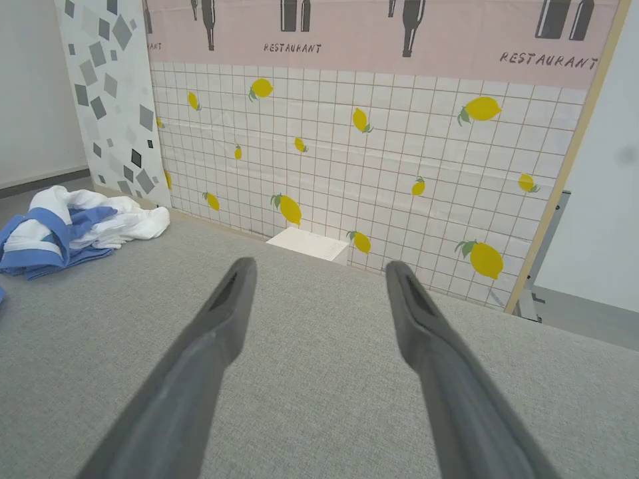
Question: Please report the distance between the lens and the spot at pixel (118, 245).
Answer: About 46.8 centimetres from the camera.

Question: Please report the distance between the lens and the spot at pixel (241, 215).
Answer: About 121.1 centimetres from the camera.

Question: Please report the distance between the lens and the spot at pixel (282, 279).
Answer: About 43.0 centimetres from the camera.

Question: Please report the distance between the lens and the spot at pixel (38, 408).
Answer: About 24.5 centimetres from the camera.

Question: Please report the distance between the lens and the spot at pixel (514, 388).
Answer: About 29.2 centimetres from the camera.

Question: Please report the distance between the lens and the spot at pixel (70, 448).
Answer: About 22.1 centimetres from the camera.

